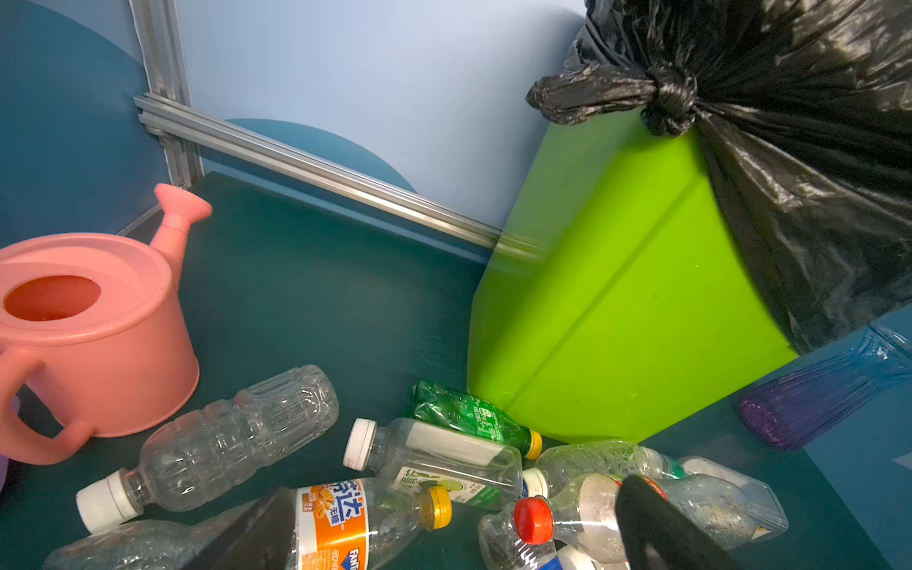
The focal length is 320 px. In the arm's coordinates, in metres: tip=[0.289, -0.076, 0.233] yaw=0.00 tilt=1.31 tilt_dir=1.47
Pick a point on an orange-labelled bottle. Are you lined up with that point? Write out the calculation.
Orange-labelled bottle: pixel (335, 523)
Going straight down, the gripper lands: below the picture
Offset right in the picture ~ -0.017 m
Offset up in the picture ~ 0.034 m
Picture right, in the arm's axes = (cos(yaw), sin(yaw)) = (cos(0.00), sin(0.00)) = (1.000, 0.000)
Picture up, in the arm's axes = (-sin(yaw), cos(yaw)) = (0.000, 1.000)
Move = offset right * picture right + offset up * picture up = -0.017 * (1.000, 0.000) + 0.034 * (0.000, 1.000) = (-0.017, 0.034) m
New position = tip + move = (0.289, -0.076) + (-0.017, 0.034) = (0.272, -0.042) m
Length of the move = sqrt((-0.017)**2 + 0.034**2) = 0.038 m
Lined up (within 0.02 m)? 0.038 >= 0.02, so no
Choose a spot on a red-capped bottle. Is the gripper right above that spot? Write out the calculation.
Red-capped bottle: pixel (582, 518)
Going straight down, the gripper lands: below the picture
Offset right in the picture ~ 0.165 m
Offset up in the picture ~ 0.044 m
Picture right, in the arm's axes = (cos(yaw), sin(yaw)) = (cos(0.00), sin(0.00)) = (1.000, 0.000)
Picture up, in the arm's axes = (-sin(yaw), cos(yaw)) = (0.000, 1.000)
Move = offset right * picture right + offset up * picture up = 0.165 * (1.000, 0.000) + 0.044 * (0.000, 1.000) = (0.165, 0.044) m
New position = tip + move = (0.289, -0.076) + (0.165, 0.044) = (0.454, -0.032) m
Length of the move = sqrt(0.165**2 + 0.044**2) = 0.171 m
Lined up (within 0.02 m)? 0.171 >= 0.02, so no
